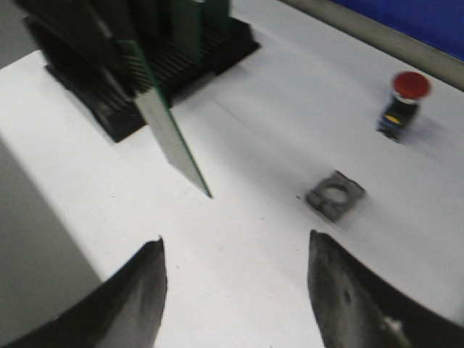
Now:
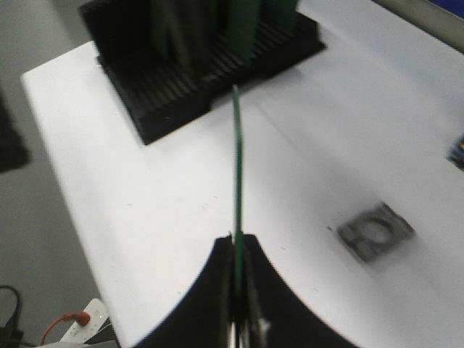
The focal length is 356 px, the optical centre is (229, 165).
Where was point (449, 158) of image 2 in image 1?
[378, 129]
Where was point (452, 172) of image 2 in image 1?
[383, 140]
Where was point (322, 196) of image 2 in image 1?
[285, 170]
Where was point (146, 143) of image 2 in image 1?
[116, 141]
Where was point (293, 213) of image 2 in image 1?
[263, 187]
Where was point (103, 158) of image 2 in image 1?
[77, 158]
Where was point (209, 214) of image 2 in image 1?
[189, 197]
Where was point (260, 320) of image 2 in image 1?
on the gripper
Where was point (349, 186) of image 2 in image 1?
[306, 160]
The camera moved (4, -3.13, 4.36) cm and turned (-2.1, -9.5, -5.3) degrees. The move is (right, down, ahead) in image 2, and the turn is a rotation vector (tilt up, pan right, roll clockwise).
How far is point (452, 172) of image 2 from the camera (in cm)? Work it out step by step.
In image 1: (383, 140)
Lens distortion: small
With the camera's turn undone = (383, 140) rotated by (2.1, 9.5, 5.3) degrees = (462, 143)
Parallax in y = 143 − 172 = -29 px
Pixels from centre = 143 − 165 = -22 px
Depth = (focal length × move down − pixels from centre × move ahead) ÷ parallax = (356 × (-3.13) − (-22) × 4.36) ÷ (-29) = (-1114.28 − (-95.92)) ÷ (-29) = -1018.36 ÷ (-29) = 35.1 cm
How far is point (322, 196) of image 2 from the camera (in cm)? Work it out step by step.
In image 1: (285, 170)
Lens distortion: small
With the camera's turn undone = (285, 170) rotated by (2.1, 9.5, 5.3) degrees = (347, 165)
Parallax in y = 165 − 196 = -31 px
Pixels from centre = 165 − 165 = 0 px
Depth = (focal length × move down − pixels from centre × move ahead) ÷ parallax = (356 × (-3.13) − 0 × 4.36) ÷ (-31) = (-1114.28 − 0) ÷ (-31) = -1114.28 ÷ (-31) = 35.9 cm
